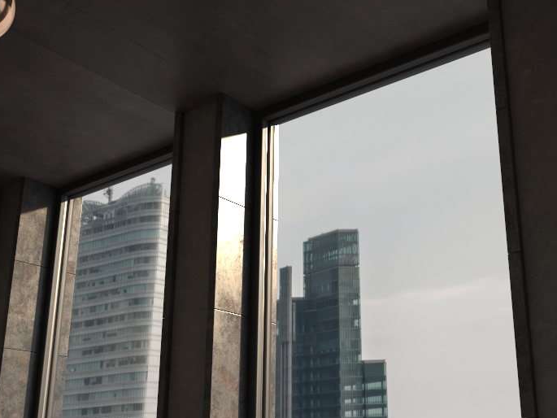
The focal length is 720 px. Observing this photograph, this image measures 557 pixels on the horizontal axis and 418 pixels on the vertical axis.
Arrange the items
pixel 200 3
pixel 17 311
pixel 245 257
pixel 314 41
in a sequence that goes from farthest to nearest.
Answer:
pixel 17 311
pixel 245 257
pixel 314 41
pixel 200 3

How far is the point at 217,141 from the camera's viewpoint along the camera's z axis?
3.90 meters

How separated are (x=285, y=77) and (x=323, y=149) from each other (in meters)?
0.42

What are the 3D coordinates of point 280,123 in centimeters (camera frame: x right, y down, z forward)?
(1, -48, 406)

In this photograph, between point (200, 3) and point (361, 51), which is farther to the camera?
point (361, 51)

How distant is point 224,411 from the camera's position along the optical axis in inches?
136

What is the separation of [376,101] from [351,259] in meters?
0.82

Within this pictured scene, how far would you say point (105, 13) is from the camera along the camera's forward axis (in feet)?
11.0

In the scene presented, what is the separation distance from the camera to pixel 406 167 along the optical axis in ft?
11.2

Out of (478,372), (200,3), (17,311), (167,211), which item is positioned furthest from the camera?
(17,311)

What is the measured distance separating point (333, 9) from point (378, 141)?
0.68m

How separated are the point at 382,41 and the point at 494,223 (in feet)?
3.50

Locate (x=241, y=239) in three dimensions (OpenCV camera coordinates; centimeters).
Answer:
(-20, 16, 383)

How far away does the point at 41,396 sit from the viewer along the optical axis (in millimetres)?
4775

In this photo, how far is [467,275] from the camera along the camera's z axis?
9.99 ft

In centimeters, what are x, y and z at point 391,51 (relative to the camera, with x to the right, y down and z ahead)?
(56, -77, 357)

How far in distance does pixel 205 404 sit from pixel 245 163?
52.5 inches

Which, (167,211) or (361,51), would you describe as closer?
(361,51)

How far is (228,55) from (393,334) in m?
1.59

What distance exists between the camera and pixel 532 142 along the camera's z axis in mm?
2732

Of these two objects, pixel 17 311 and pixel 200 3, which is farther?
pixel 17 311

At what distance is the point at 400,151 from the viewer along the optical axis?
3462mm

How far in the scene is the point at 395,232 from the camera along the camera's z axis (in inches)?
132
